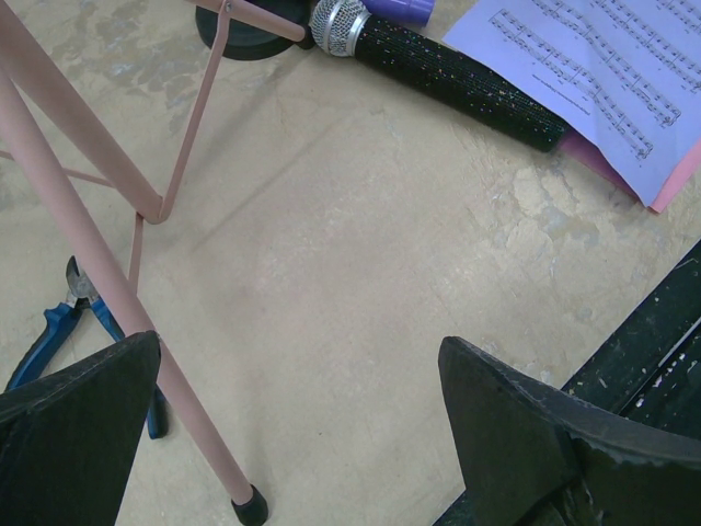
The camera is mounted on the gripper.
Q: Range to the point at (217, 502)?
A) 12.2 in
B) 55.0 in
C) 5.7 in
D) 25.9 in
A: A) 12.2 in
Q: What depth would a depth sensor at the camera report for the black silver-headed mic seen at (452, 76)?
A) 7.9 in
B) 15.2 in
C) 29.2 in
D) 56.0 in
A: B) 15.2 in
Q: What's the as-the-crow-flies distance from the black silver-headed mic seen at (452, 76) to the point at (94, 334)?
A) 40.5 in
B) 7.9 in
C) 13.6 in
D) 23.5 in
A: C) 13.6 in
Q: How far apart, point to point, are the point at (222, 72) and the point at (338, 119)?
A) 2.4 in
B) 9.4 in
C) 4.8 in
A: C) 4.8 in
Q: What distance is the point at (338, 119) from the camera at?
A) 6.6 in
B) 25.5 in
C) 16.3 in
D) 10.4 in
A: C) 16.3 in
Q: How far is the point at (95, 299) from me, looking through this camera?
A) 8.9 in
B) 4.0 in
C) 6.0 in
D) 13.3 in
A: D) 13.3 in
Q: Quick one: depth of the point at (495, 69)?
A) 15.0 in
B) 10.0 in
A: A) 15.0 in
